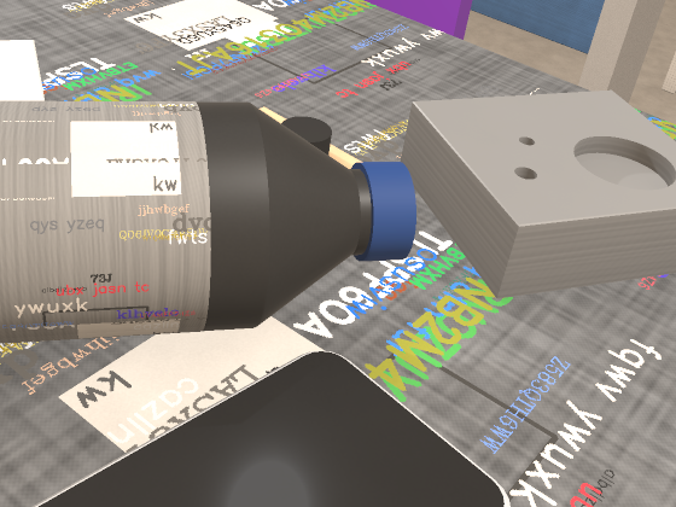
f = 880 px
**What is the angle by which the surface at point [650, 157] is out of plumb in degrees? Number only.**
1

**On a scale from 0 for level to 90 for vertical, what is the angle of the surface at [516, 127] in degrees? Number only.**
0

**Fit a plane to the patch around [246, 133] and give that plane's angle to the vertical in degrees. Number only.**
76

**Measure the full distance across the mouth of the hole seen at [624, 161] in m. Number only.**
0.04

